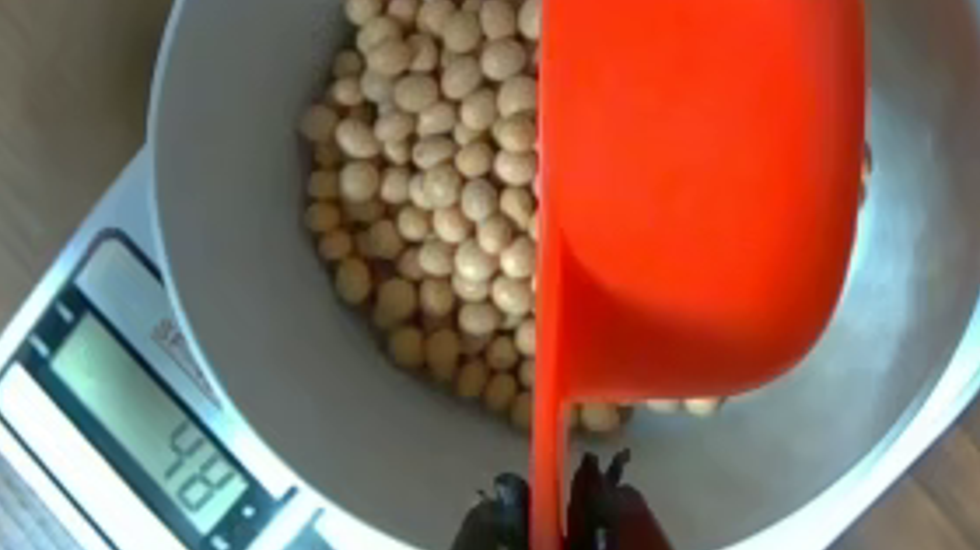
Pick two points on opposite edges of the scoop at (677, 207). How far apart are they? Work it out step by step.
Real span ≈ 2.6 cm
Edges: (540, 204), (851, 211)
Span in pixels = sqrt((851 - 540)^2 + (211 - 204)^2) = 311 px
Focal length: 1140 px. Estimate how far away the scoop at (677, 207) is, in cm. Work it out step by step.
Distance = focal length * real span / span in pixels = 1140 * 2.6 / 311 = 9.5 cm
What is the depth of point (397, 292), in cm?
19.2
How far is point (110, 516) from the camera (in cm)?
24.4
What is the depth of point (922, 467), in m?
0.223
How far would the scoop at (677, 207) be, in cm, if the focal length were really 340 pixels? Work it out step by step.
Distance = focal length * real span / span in pixels = 340 * 2.6 / 311 = 2.8 cm
